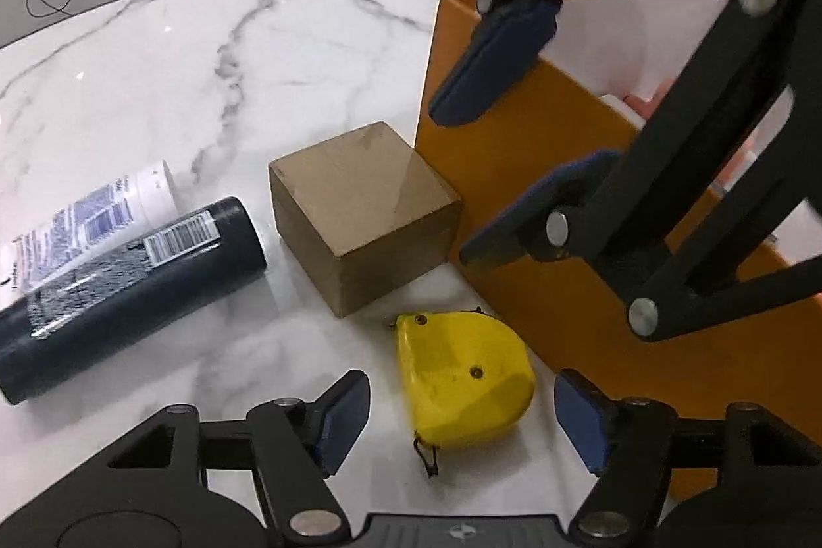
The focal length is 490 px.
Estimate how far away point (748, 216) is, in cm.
6.5
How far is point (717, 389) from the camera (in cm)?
14.1
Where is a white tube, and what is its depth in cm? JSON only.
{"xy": [90, 218], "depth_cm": 18.0}
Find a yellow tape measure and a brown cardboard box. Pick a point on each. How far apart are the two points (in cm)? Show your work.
Yellow tape measure: at (462, 377), depth ≈ 17.8 cm
Brown cardboard box: at (364, 215), depth ≈ 18.3 cm
Offset in the image plane ≈ 7.0 cm
Depth offset = 18.3 − 17.8 = 0.5 cm
Total distance = √(offset in the image plane² + depth offset²) = √(7.0² + 0.5²) = 7.0 cm
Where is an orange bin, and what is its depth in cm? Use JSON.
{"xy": [689, 350], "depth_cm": 14.4}
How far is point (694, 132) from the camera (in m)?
0.071
